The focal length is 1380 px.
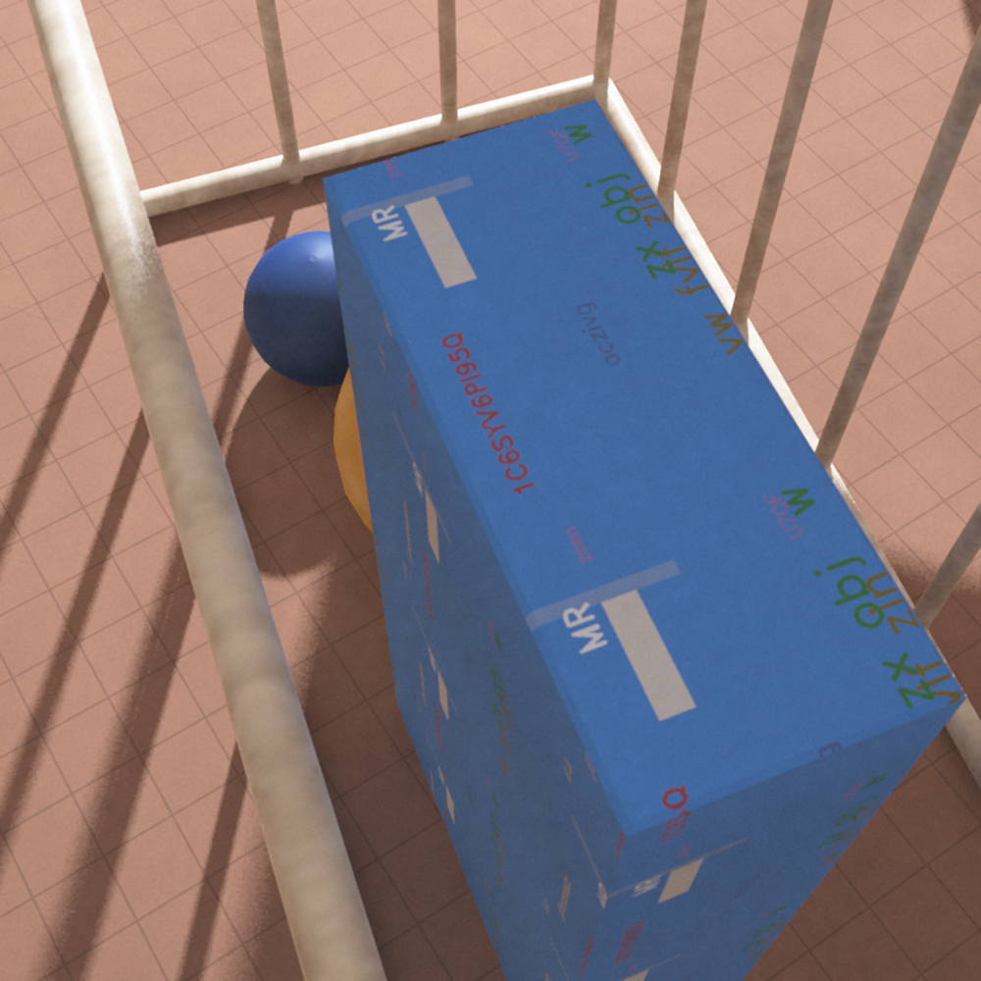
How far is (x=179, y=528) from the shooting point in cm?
15.6

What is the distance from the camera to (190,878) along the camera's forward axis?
30.0 centimetres

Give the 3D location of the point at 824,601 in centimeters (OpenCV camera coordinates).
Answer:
(3.4, 1.1, 14.1)

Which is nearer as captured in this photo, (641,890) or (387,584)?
(641,890)

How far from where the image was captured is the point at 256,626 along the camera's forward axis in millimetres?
149

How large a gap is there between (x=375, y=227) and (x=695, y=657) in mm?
66

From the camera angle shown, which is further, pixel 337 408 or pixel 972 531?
pixel 337 408

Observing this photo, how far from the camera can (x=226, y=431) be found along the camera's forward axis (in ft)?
1.18

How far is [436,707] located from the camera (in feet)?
0.81

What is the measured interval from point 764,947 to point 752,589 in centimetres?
11.1

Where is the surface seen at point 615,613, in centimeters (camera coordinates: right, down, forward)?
(1.3, 1.3, 14.0)

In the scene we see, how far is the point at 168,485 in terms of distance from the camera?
0.16 metres

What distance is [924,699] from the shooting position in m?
0.14

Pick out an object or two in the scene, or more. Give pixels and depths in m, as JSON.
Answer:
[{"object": "box", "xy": [609, 564], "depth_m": 0.143}]

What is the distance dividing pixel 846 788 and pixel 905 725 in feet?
0.05

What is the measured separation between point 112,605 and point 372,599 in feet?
0.21

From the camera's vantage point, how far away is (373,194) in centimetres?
16.9

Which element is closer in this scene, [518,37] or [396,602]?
[396,602]
